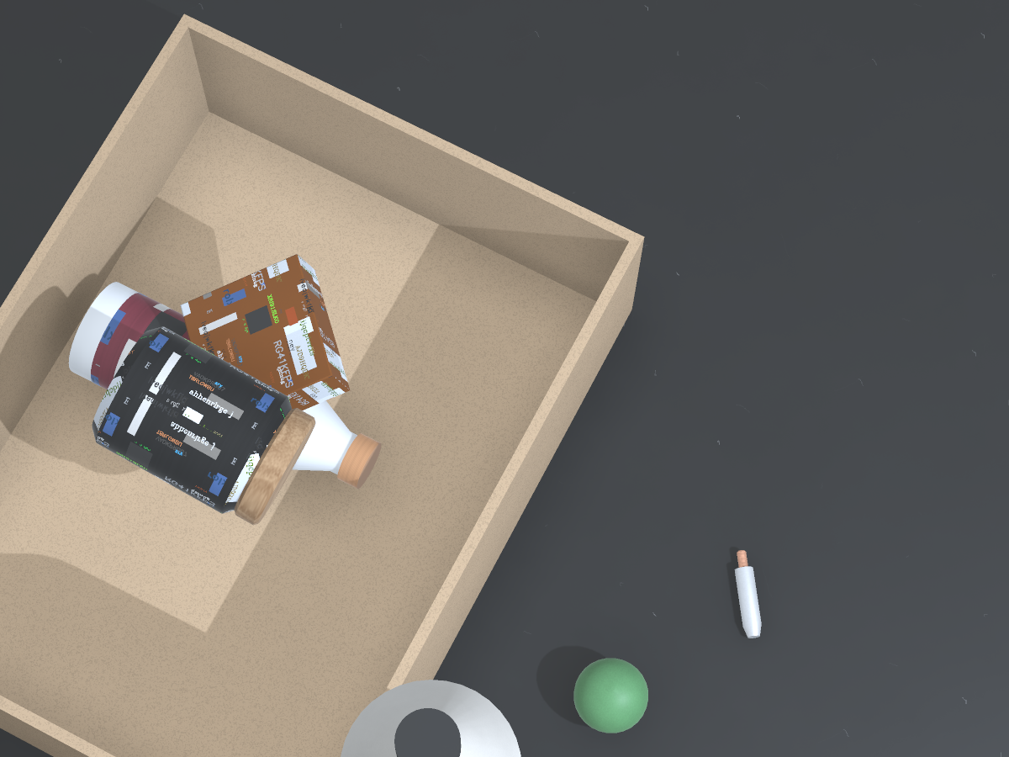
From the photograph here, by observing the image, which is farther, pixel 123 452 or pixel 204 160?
pixel 204 160

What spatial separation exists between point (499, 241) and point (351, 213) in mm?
98

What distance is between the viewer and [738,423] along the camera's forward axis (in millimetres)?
1489

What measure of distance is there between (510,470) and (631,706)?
0.514 ft

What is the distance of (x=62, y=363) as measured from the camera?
149.4 cm

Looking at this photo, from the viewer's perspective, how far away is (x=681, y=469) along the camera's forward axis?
4.854 feet

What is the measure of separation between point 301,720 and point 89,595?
14.6cm

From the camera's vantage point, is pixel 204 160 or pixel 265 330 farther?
pixel 204 160

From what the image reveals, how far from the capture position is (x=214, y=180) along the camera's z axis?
5.029 feet

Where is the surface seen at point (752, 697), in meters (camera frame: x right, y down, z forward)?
(0.144, 0.186, 1.436)

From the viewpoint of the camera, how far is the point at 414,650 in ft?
4.334

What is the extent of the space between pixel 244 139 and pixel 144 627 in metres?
0.315

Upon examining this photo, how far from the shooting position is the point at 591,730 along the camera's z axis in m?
1.429

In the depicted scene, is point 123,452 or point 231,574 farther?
point 231,574

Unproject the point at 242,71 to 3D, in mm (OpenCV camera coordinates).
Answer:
(-155, -181, 1458)

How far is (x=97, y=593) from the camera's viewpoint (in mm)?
1449

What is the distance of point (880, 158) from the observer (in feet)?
5.070
